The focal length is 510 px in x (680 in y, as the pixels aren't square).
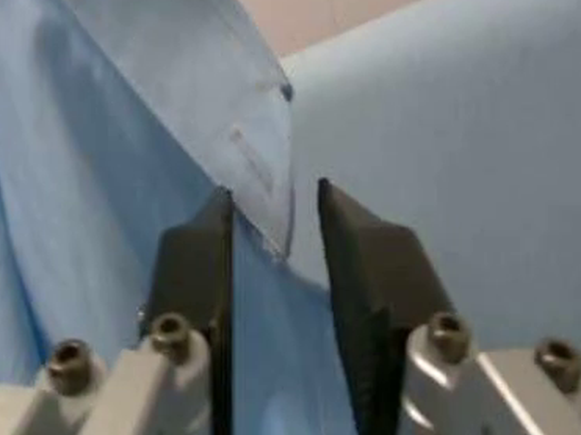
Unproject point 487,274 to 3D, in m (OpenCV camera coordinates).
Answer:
(0.167, 0.037, 0.457)

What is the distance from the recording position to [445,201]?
464 mm

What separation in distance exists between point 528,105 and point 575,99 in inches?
1.20

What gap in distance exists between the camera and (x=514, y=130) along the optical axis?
42.4cm

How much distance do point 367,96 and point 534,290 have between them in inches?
7.47

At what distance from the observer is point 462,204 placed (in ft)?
1.498

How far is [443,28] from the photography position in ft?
1.498

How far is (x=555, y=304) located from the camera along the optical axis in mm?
432

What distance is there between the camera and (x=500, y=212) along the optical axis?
0.441 metres

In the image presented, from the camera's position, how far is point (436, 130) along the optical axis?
0.459m

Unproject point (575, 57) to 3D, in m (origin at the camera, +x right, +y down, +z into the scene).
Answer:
(0.205, -0.087, 0.396)

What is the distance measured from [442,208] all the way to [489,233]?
0.134 feet

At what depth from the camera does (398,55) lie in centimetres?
47.7

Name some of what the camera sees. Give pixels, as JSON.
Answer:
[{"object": "shirt", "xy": [204, 86]}]
